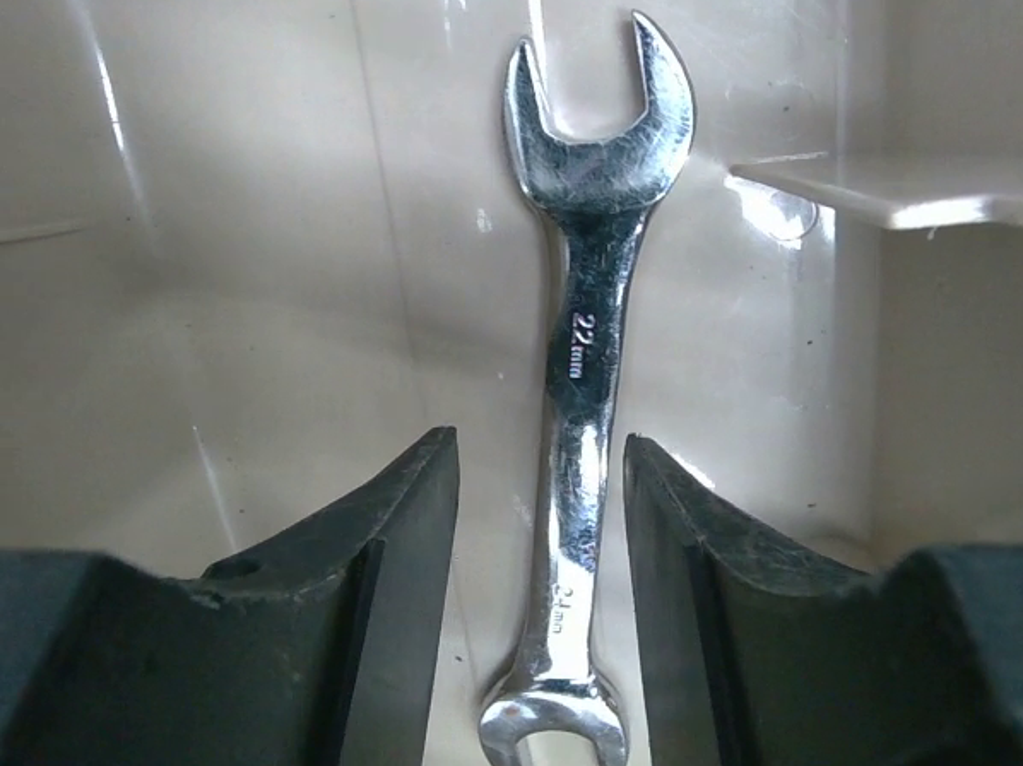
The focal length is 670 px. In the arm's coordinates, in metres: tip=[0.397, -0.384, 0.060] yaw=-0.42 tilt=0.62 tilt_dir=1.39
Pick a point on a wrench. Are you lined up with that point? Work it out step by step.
Wrench: at (599, 188)
Going straight down, the gripper lands at: (554, 408)
Gap right in the image: about 0.010 m
Gap up in the image: about 0.055 m
Image right, in the arm's axes = (cos(yaw), sin(yaw)) = (cos(-0.42), sin(-0.42)) = (0.913, -0.408)
Image up, in the arm's axes = (-sin(yaw), cos(yaw)) = (0.408, 0.913)
Move = gap right * image right + gap up * image up = 0.010 * (0.913, -0.408) + 0.055 * (0.408, 0.913) = (0.032, 0.046) m
Goal = tip + move = (0.397, -0.384) + (0.032, 0.046) = (0.429, -0.338) m
Distance to move = sqrt(0.032^2 + 0.046^2) = 0.056 m
Lined up (within 0.02 m)? 0.056 >= 0.02, so no
